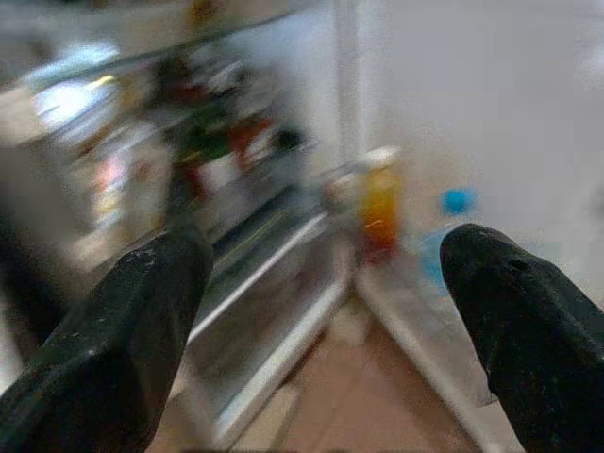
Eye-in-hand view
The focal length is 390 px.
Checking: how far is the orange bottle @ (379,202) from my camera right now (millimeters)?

The orange bottle @ (379,202) sits about 555 mm away.

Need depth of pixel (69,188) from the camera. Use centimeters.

Depth: 37.4 cm.

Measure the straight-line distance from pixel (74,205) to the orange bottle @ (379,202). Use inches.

Close to 14.9 in.

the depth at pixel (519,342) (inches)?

2.7 in.

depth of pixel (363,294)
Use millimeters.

Looks like 1050 mm.

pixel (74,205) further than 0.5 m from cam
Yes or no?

No

